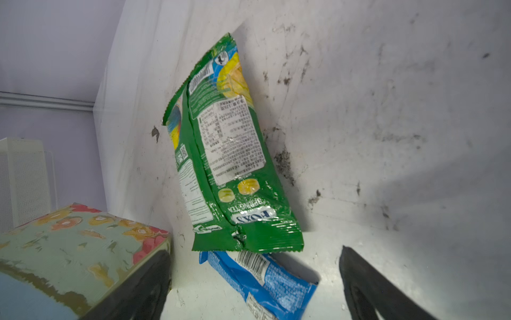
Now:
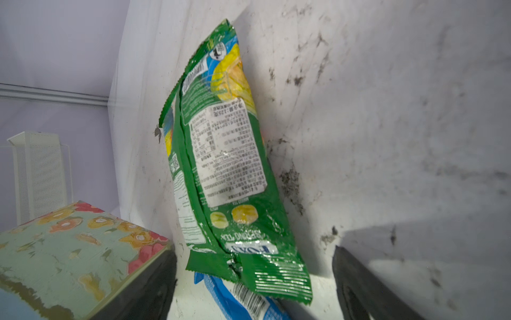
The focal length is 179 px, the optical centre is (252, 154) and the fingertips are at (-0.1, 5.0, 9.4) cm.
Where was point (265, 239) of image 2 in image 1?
[265, 205]
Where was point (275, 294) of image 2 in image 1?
[274, 249]
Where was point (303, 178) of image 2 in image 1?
[293, 156]
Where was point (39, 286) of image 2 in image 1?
[51, 275]
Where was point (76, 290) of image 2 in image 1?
[87, 278]
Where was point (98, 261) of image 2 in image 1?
[105, 252]
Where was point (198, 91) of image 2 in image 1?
[206, 90]
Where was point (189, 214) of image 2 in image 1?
[197, 196]
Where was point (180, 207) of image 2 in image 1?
[187, 193]
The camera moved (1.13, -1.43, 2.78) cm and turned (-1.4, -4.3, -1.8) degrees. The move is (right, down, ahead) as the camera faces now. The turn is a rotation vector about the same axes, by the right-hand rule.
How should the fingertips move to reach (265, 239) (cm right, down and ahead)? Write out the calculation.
In image 1: (265, 205)
Lens distortion: small
Corrected for the turn = (265, 205) rotated by (1.4, 4.3, 1.8) degrees = (277, 201)
Parallax in y = 201 − 239 = -38 px
Pixels from centre = 201 − 154 = 47 px
Depth = (focal length × move down − pixels from centre × move ahead) / parallax = (179 × (-1.43) − 47 × 2.78) / (-38) = (-255.97 − 130.66) / (-38) = -386.63 / (-38) = 10.2 cm
Right of the camera ≈ 0.7 cm
Down from the camera ≈ 4.5 cm
Offset = (right, down, depth) − fingertips = (0.7, 4.5, 10.2) − (-0.1, 5.0, 9.4) = (0.8, -0.5, 0.8) cm
Between the fingers? maybe
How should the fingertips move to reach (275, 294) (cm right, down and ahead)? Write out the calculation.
In image 1: (274, 249)
Lens distortion: small
Corrected for the turn = (274, 249) rotated by (1.4, 4.3, 1.8) degrees = (284, 245)
Parallax in y = 245 − 294 = -49 px
Pixels from centre = 245 − 154 = 91 px
Depth = (focal length × move down − pixels from centre × move ahead) / parallax = (179 × (-1.43) − 91 × 2.78) / (-49) = (-255.97 − 252.98) / (-49) = -508.95 / (-49) = 10.4 cm
Right of the camera ≈ 1.3 cm
Down from the camera ≈ 7.6 cm
Offset = (right, down, depth) − fingertips = (1.3, 7.6, 10.4) − (-0.1, 5.0, 9.4) = (1.4, 2.6, 1.0) cm
Between the fingers? no
